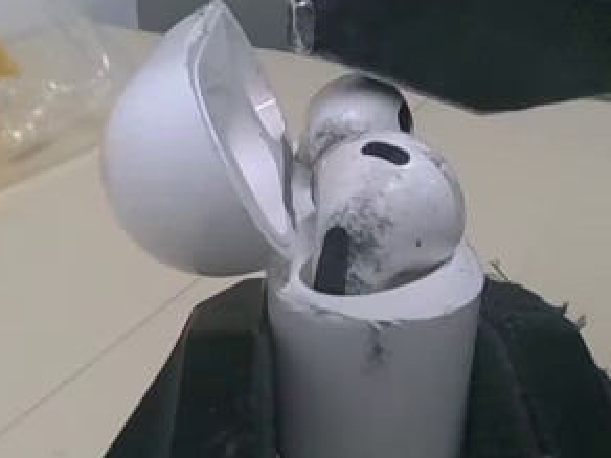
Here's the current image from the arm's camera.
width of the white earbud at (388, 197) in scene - 13 mm
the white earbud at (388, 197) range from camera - 72 mm
